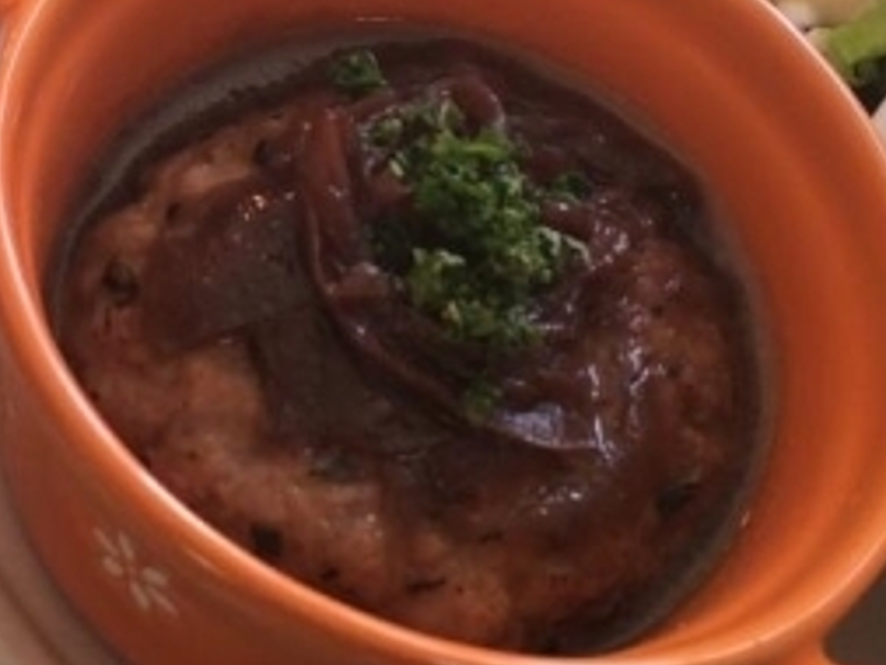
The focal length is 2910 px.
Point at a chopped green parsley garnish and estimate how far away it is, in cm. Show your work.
Location: (467, 225)
Edges: (414, 106), (523, 344)
Apparent span = sqrt((523 - 414)^2 + (344 - 106)^2) = 262 px
True span: about 2.9 cm
Depth = focal length * true span / apparent span = 2910 * 2.9 / 262 = 32.2 cm
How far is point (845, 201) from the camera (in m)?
0.33
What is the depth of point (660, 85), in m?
0.35
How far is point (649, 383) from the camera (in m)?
0.33
